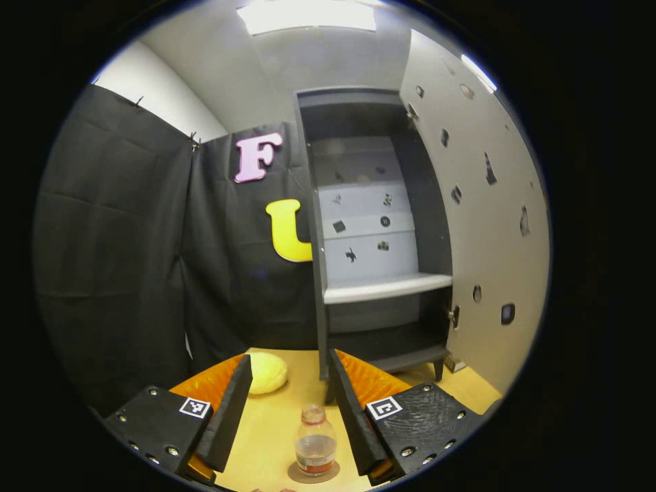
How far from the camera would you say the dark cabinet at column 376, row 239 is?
~74.2 cm
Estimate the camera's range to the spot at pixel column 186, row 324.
~87.9 cm
